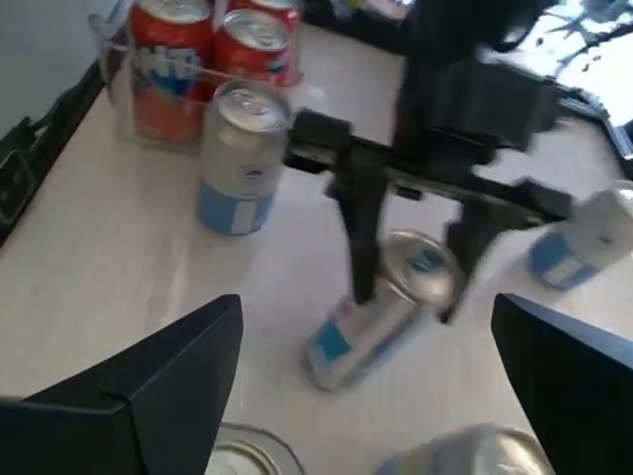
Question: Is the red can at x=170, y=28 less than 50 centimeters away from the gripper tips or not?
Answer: yes

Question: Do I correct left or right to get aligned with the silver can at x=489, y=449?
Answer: right

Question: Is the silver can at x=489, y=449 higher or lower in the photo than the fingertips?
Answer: lower

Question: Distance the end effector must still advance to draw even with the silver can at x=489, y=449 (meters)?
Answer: 0.064 meters

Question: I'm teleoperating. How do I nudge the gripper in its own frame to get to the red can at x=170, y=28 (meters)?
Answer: left by 0.133 meters, up by 0.092 meters, forward by 0.259 meters

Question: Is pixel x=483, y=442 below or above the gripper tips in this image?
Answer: below

